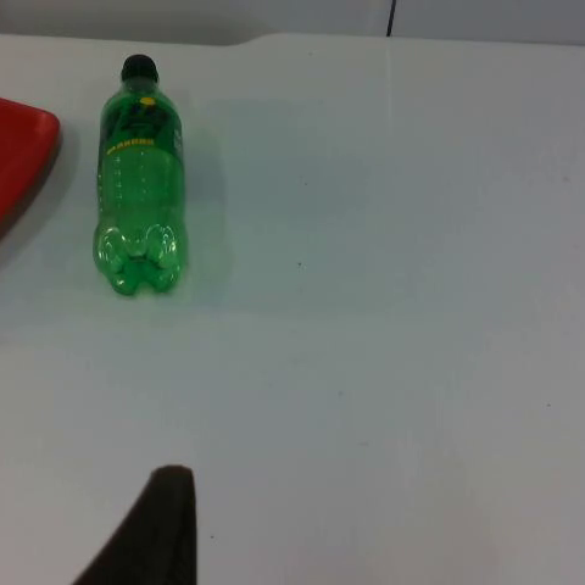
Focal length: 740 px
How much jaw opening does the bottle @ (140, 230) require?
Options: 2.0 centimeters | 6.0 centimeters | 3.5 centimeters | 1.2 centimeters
6.0 centimeters

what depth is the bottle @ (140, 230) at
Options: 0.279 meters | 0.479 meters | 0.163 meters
0.479 meters

